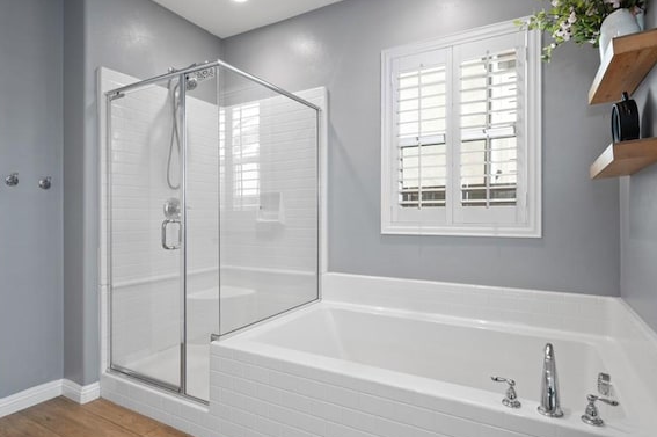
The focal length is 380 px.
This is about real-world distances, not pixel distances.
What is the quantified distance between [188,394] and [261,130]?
5.10 ft

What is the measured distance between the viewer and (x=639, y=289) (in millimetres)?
1592

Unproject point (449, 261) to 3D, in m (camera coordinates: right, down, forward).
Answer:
(0.77, 0.27, 2.41)

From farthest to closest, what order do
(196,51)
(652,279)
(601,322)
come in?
(196,51) → (601,322) → (652,279)

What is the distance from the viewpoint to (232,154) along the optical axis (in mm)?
2140

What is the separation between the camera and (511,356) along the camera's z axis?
6.86 feet

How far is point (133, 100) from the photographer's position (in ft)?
8.05

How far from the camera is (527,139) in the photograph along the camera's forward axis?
2.15 meters

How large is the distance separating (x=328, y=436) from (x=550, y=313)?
1.39m

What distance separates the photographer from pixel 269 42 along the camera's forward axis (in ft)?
10.3

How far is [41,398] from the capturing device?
243cm

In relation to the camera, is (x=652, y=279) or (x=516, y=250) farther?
(x=516, y=250)

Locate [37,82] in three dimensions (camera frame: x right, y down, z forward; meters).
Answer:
(-1.80, -0.84, 2.44)

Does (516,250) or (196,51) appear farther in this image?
(196,51)

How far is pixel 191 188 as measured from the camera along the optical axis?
7.09 feet

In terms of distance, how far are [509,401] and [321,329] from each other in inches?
54.6

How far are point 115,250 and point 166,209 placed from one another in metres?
0.54

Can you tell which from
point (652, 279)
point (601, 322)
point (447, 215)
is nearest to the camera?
point (652, 279)

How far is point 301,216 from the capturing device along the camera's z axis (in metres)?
2.63

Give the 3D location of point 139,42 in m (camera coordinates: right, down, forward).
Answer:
(-1.34, -1.25, 2.76)

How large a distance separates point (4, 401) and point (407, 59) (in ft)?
10.5

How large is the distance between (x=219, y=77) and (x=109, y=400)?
2081mm
